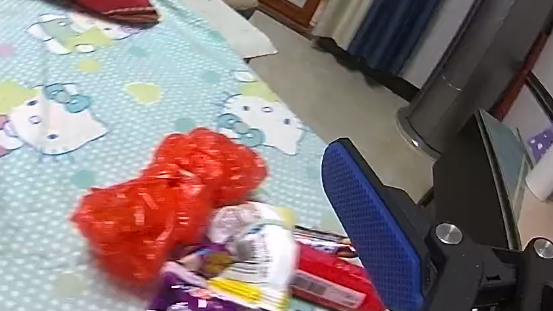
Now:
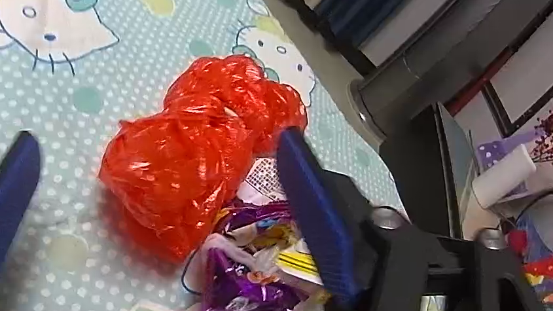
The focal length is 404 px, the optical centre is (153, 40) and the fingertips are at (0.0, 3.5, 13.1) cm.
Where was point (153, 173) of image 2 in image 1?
[111, 224]
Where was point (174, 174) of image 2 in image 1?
[127, 224]
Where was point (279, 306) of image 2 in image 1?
out of view
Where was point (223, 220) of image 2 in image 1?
[185, 254]
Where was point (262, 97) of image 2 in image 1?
[218, 158]
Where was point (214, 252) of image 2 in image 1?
[166, 275]
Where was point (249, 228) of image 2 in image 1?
[194, 257]
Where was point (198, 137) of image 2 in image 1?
[151, 195]
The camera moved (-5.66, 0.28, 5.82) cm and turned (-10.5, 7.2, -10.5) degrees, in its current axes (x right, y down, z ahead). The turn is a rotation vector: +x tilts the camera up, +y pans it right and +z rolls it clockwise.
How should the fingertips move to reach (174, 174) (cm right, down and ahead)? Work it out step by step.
Same point in image 1: (127, 224)
Lens distortion: large, but it mostly cancels out here
Corrected for the turn = (127, 224) rotated by (10.5, -7.2, 10.5) degrees = (53, 132)
Disparity in x = 53 - 174 = -121 px
Pixels from centre = 53 - 153 = -100 px
Depth = (focal length * move right - pixels from centre * move ahead) / disparity = (404 * (-5.66) - (-100) * 5.82) / (-121) = (-2286.64 - (-582)) / (-121) = -1704.64 / (-121) = 14.1 cm
Right of the camera ~ 0.8 cm
Down from the camera ~ 4.9 cm
Offset = (right, down, depth) - fingertips = (0.8, 4.9, 14.1) - (0.0, 3.5, 13.1) = (0.8, 1.4, 1.0) cm
If I closed now, would that point be between the fingertips? maybe
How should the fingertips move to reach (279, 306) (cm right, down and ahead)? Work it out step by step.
Same point in image 1: out of view, so can't triangulate
Estimated depth ~ 11.5 cm
Right of the camera ~ 4.5 cm
Down from the camera ~ 9.4 cm
Offset = (right, down, depth) - fingertips = (4.5, 9.4, 11.5) - (0.0, 3.5, 13.1) = (4.5, 5.9, -1.6) cm
If I closed now, would that point be between the fingertips? no
